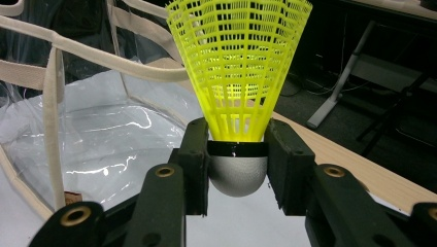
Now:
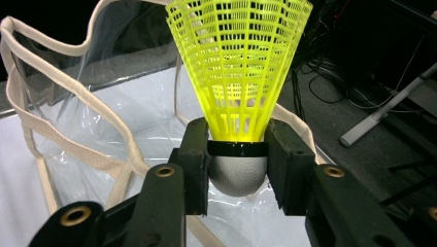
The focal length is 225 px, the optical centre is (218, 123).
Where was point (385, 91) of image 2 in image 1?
[335, 76]
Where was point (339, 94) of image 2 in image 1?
[297, 87]
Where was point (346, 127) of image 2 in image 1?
[310, 112]
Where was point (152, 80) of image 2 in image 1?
[103, 77]
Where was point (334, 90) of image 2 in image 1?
[291, 85]
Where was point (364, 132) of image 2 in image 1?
[326, 113]
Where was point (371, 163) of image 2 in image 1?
[340, 138]
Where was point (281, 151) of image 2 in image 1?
on the gripper
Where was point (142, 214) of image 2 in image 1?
on the gripper
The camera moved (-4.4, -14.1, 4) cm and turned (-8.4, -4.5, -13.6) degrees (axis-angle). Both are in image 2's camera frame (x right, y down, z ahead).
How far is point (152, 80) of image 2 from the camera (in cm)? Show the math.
Same point in image 1: (103, 77)
Lens distortion: small
With the camera's turn undone = (103, 77) rotated by (8.4, 4.5, 13.6) degrees = (137, 19)
Shift in y = 19 - 80 = -61 px
Pixels from centre = 19 - 123 = -104 px
Depth = (focal length · move down - pixels from centre · move ahead) / shift = (225 · (-14.1) - (-104) · 4) / (-61) = (-3172.5 - (-416)) / (-61) = -2756.5 / (-61) = 45.2 cm
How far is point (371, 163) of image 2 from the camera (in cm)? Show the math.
Same point in image 1: (340, 138)
Lens distortion: small
With the camera's turn undone = (340, 138) rotated by (8.4, 4.5, 13.6) degrees = (359, 137)
Shift in y = 137 - 163 = -26 px
Pixels from centre = 137 - 123 = 14 px
Depth = (focal length · move down - pixels from centre · move ahead) / shift = (225 · (-14.1) - 14 · 4) / (-26) = (-3172.5 - 56) / (-26) = -3228.5 / (-26) = 124.2 cm
